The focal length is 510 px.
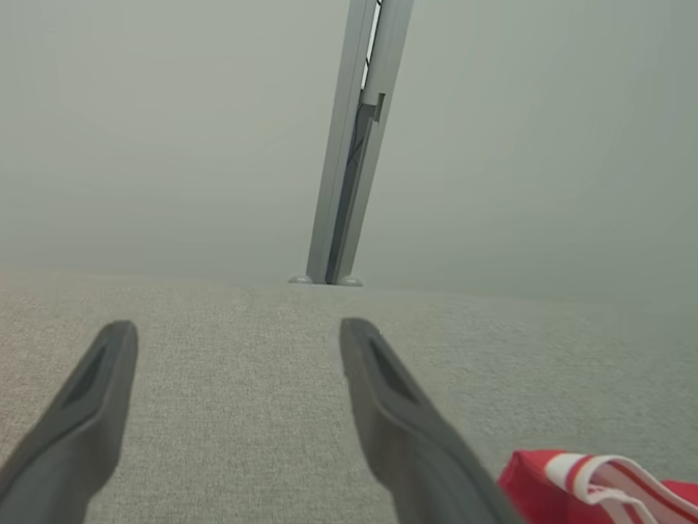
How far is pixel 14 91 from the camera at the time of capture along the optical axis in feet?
1.873

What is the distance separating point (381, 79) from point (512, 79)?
167mm

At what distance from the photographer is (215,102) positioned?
63.1cm

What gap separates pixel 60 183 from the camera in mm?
625

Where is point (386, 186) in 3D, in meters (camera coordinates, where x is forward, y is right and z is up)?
(0.736, 0.049, 0.103)

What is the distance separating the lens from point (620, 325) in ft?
1.607

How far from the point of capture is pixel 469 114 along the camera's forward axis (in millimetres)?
716

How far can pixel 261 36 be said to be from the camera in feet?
2.014

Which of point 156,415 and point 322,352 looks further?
point 322,352

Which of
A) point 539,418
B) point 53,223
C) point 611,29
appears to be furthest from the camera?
point 611,29

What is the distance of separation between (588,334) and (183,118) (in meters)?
0.498

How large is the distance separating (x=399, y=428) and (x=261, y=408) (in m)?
0.212

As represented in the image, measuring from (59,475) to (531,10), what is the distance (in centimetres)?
74.2

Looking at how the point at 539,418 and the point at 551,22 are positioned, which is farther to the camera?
the point at 551,22

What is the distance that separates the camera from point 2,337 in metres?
0.290

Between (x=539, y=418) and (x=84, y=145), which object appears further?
(x=84, y=145)

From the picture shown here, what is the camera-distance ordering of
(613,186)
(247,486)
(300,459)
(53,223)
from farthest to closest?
(613,186) → (53,223) → (300,459) → (247,486)

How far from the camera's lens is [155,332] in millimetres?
328

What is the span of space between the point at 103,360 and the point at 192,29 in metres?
0.604

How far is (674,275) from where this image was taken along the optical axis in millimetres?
881

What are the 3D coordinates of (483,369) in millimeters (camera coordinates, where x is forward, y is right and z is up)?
(362, 89, -73)

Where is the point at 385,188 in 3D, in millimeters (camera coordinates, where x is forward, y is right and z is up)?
(737, 47, 101)

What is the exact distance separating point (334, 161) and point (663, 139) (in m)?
0.445
